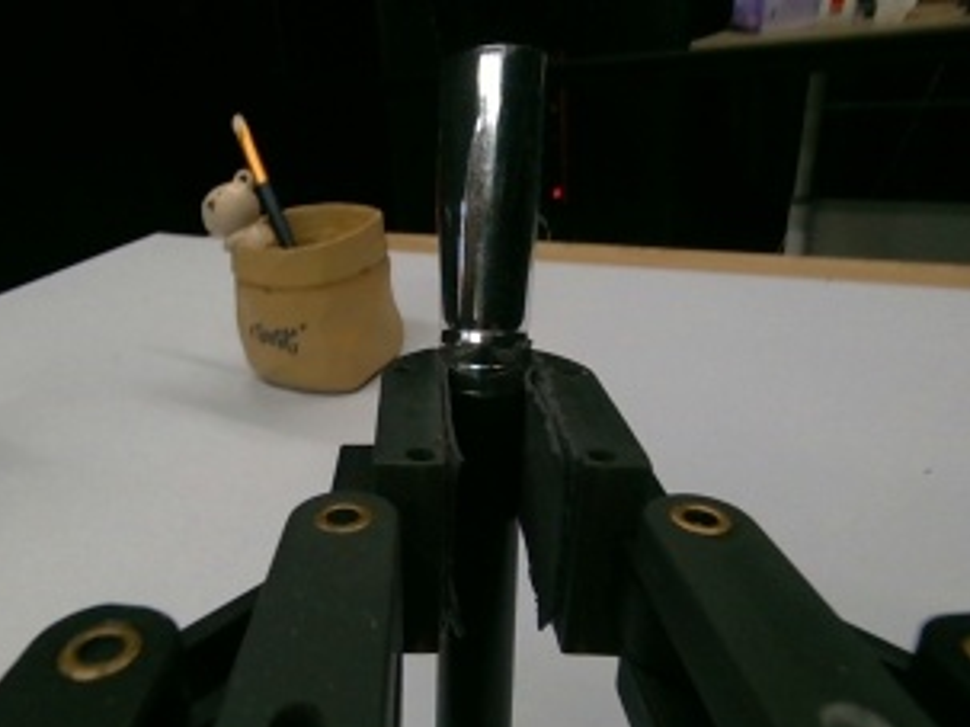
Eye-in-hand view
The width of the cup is 0.08 metres.
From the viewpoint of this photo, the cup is 0.32 metres away.
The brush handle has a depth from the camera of 0.34 metres.
